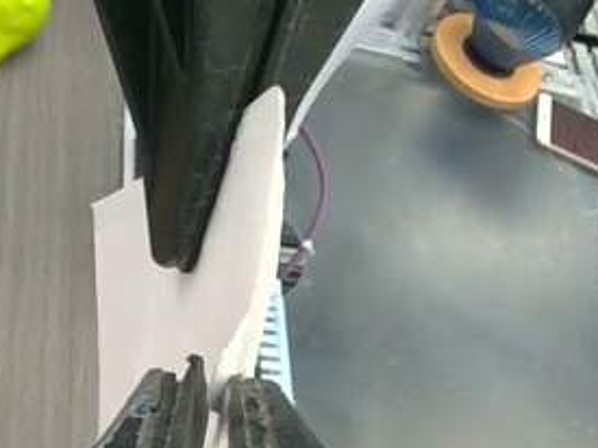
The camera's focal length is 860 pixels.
[request] Of pixel (351, 229) and the paper located at (144, 305), which sits deeper in the scene?
a) the paper located at (144, 305)
b) pixel (351, 229)
[reply] b
[request] Find how much deeper pixel (583, 277) is than pixel (179, 3) in this image.
a) 39.9 centimetres
b) 106.0 centimetres
c) 65.1 centimetres
[reply] c
[request] Range to pixel (266, 268)?
a) 94.1 centimetres
b) 27.8 centimetres
c) 51.1 centimetres
d) 15.1 centimetres
[reply] d
[request] Compute the depth of pixel (459, 20) in camera coordinates.
a) 90.4 centimetres
b) 192.6 centimetres
[reply] a
[request] Of pixel (198, 377) and pixel (544, 351), which is a longer way from the camera?
a) pixel (198, 377)
b) pixel (544, 351)
[reply] b
